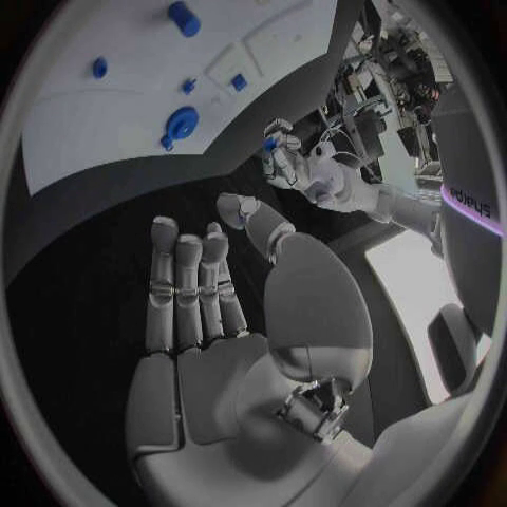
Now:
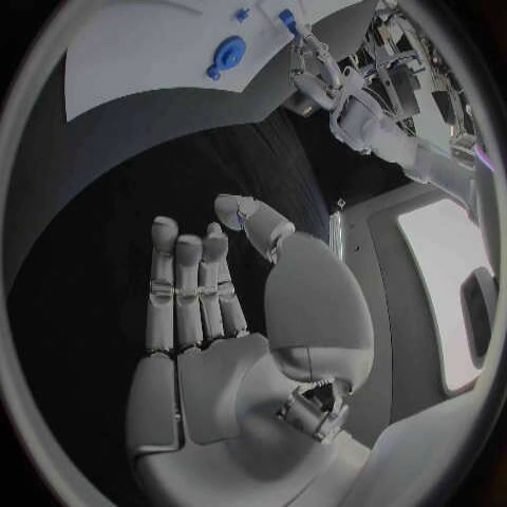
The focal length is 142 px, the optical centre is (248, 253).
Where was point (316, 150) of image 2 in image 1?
[287, 195]
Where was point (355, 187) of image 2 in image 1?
[325, 228]
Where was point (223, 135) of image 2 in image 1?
[194, 182]
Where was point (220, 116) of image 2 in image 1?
[183, 174]
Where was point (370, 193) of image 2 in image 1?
[339, 232]
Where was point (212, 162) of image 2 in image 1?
[181, 210]
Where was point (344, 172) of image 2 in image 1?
[314, 214]
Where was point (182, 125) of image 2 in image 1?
[143, 185]
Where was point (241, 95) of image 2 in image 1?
[204, 154]
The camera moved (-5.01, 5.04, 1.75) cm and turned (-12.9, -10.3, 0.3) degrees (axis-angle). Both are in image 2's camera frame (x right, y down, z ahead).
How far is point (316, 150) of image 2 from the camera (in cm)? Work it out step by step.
Same point in image 1: (287, 195)
Lens distortion: too large to triangulate
Depth ≈ 246.8 cm
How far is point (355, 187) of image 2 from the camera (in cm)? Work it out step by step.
Same point in image 1: (325, 228)
Lens distortion: too large to triangulate
Depth ≈ 259.1 cm
